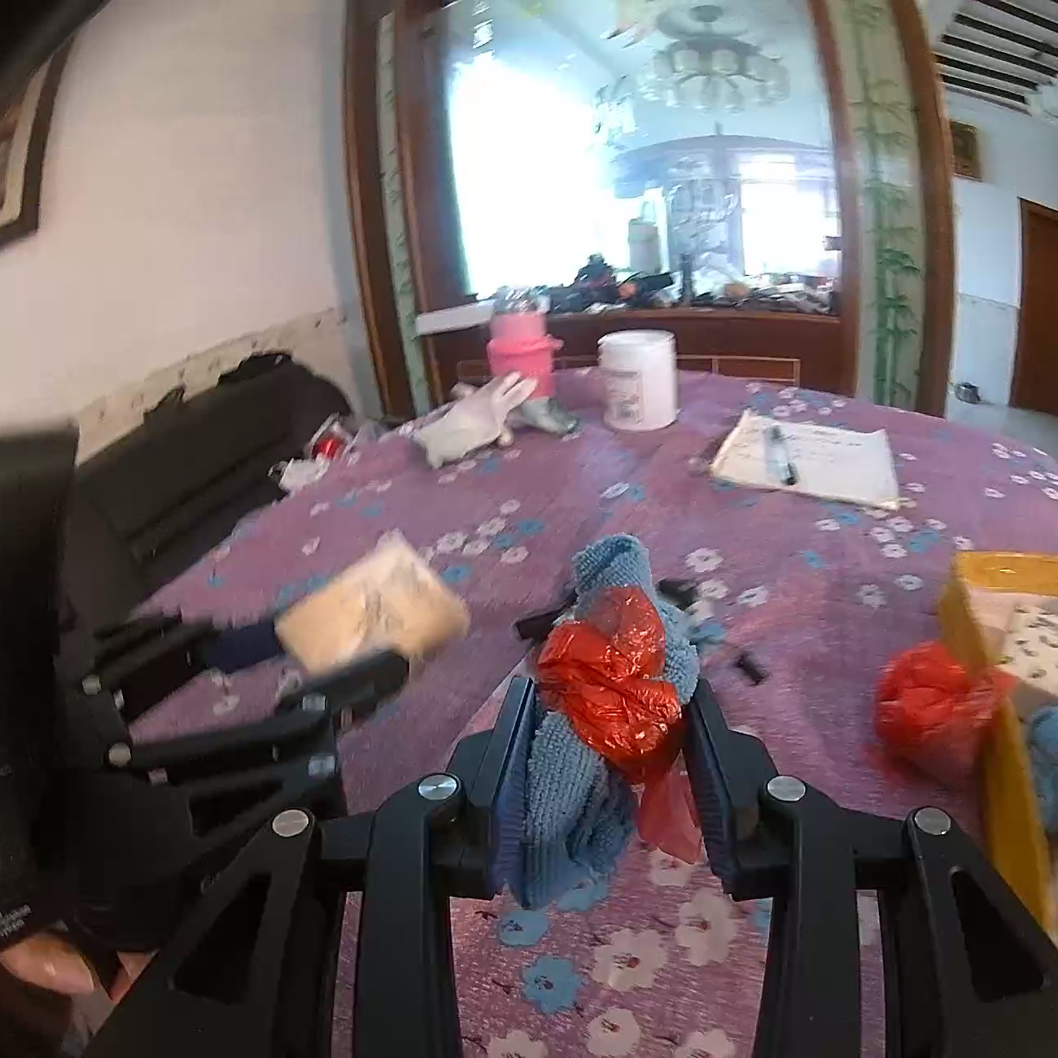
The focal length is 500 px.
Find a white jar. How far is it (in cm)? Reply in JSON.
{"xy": [638, 379], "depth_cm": 52.9}
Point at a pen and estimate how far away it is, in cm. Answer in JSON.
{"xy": [780, 456], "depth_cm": 46.7}
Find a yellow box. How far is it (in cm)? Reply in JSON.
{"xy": [988, 644], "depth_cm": 17.7}
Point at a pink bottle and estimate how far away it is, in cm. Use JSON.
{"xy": [520, 351], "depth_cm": 56.9}
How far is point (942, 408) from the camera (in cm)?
101.3
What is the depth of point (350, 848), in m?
0.06
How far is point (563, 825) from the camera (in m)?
0.09
